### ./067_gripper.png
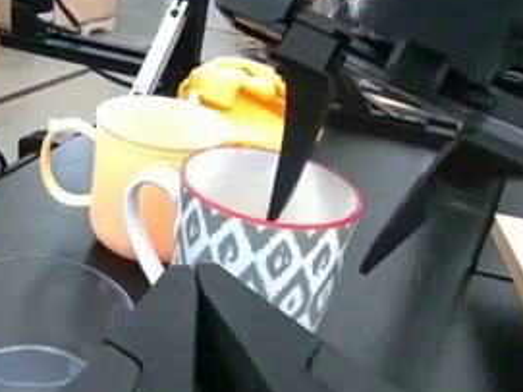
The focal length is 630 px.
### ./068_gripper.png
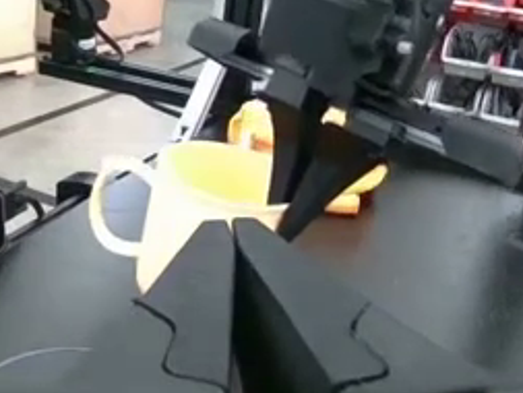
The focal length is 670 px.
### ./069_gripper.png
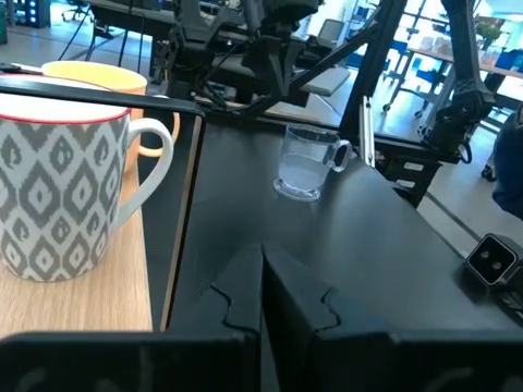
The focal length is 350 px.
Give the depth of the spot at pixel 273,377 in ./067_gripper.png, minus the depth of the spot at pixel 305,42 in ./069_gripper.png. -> -44.4 cm.
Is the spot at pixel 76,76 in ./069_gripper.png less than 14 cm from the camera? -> No.
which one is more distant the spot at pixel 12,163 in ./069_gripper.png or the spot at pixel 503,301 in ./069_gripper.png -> The spot at pixel 503,301 in ./069_gripper.png.
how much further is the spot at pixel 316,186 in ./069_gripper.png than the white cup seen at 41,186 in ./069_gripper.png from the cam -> 33.2 cm.
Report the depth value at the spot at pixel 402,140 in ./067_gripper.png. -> 74.3 cm.
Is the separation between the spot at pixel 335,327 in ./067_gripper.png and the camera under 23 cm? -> No.
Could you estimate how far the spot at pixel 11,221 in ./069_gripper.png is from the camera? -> 17.2 cm.
